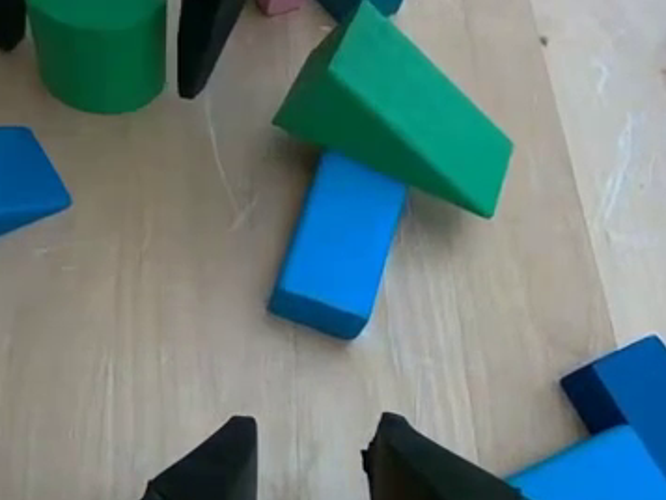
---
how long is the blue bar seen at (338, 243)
The length of the blue bar seen at (338, 243) is about 46 millimetres.
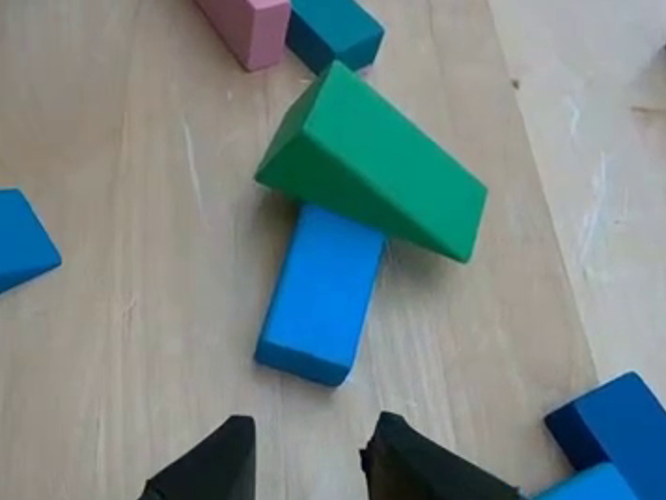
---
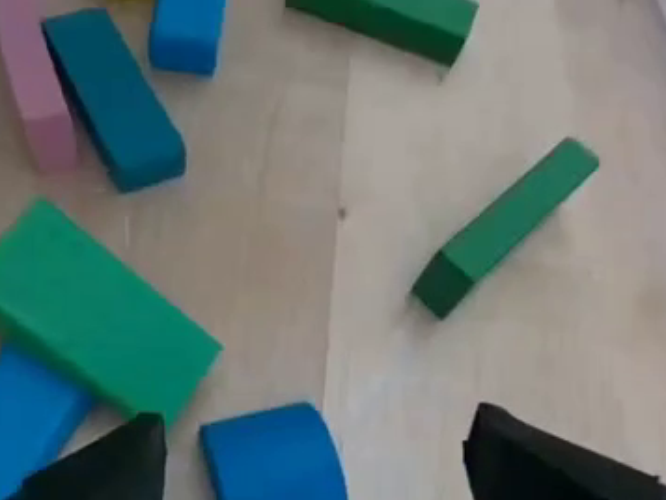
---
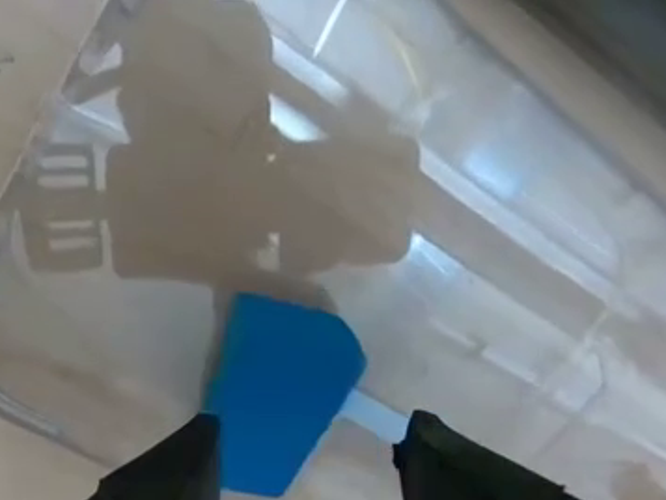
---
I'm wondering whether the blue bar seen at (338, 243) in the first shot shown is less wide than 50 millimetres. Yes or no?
Yes
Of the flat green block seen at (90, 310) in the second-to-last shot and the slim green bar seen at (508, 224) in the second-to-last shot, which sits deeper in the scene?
Checking the flat green block seen at (90, 310) in the second-to-last shot against the slim green bar seen at (508, 224) in the second-to-last shot, the farther from the camera turns out to be the slim green bar.
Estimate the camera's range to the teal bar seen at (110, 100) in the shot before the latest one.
The teal bar seen at (110, 100) in the shot before the latest one has a depth from the camera of 197 millimetres.
